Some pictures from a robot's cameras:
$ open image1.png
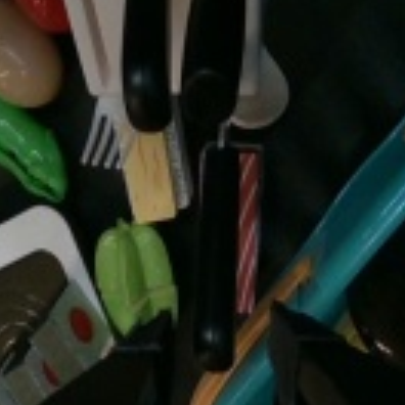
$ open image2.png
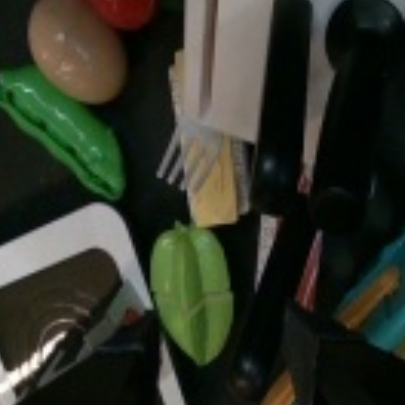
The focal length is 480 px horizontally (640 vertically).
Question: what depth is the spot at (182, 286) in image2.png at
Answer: 283 millimeters

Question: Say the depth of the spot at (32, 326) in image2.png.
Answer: 322 millimeters

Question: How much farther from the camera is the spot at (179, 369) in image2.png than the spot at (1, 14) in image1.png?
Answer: 56 millimeters

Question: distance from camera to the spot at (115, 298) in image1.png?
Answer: 300 millimeters

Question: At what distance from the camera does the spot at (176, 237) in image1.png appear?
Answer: 312 millimeters

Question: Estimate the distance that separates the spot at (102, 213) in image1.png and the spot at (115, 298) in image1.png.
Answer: 44 millimeters

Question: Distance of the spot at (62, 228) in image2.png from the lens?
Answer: 297 millimeters

